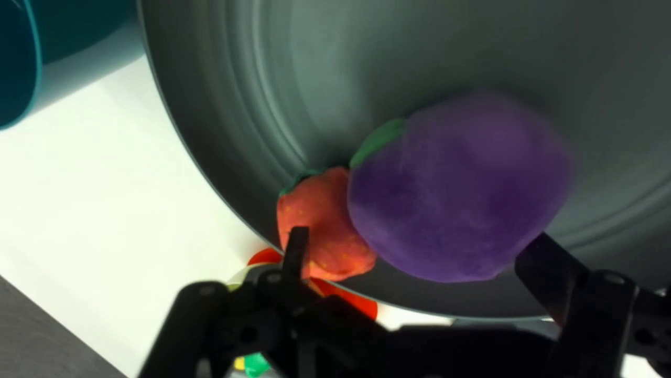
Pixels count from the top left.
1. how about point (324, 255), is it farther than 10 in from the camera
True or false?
False.
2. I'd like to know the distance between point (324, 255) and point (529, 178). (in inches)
That's roughly 3.4 in.
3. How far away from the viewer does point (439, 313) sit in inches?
About 8.0 in from the camera.
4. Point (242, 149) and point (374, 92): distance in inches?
~2.9 in
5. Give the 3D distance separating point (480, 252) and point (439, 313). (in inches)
It comes to 3.0 in.
